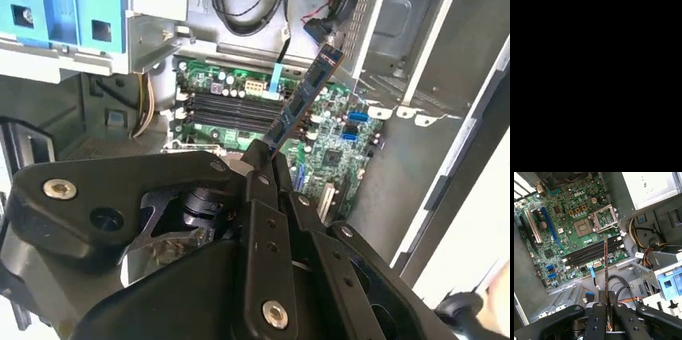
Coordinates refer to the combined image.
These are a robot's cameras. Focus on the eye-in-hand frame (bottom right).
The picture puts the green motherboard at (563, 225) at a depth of 36 cm.
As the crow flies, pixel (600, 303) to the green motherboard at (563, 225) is 28 cm.
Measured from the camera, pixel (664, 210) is 32 cm away.
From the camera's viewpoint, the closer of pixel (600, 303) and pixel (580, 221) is pixel (600, 303).
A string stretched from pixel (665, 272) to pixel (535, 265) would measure 31 cm.
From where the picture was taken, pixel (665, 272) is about 23 cm away.
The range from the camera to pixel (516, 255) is 31 cm.
